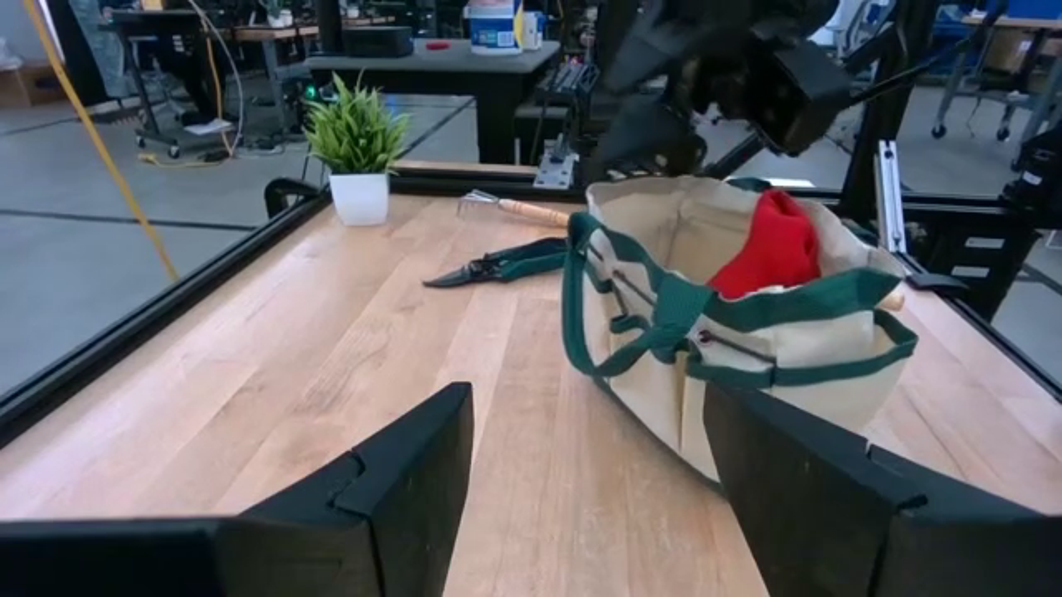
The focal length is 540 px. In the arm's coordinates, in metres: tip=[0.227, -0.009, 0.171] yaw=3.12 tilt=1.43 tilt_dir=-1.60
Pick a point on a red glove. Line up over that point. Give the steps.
Red glove: at (772, 241)
Going straight down, the gripper lands: below the image
Gap right in the image ≈ 0.131 m
Gap up in the image ≈ 0.207 m
Image right, in the arm's axes = (cos(yaw), sin(yaw)) = (cos(3.12), sin(3.12)) = (-1.000, 0.022)
Image up, in the arm's axes = (-sin(yaw), cos(yaw)) = (-0.022, -1.000)
Move = gap right · image right + gap up · image up = 0.131 · (-1.000, 0.022) + 0.207 · (-0.022, -1.000) = (-0.136, -0.204) m
New position = tip + move = (0.227, -0.009) + (-0.136, -0.204) = (0.091, -0.213) m
Length of the move = √((-0.136)² + (-0.204)²) = 0.245 m
Already lined up (within 0.02 m)? 0.245 ≥ 0.02, so no
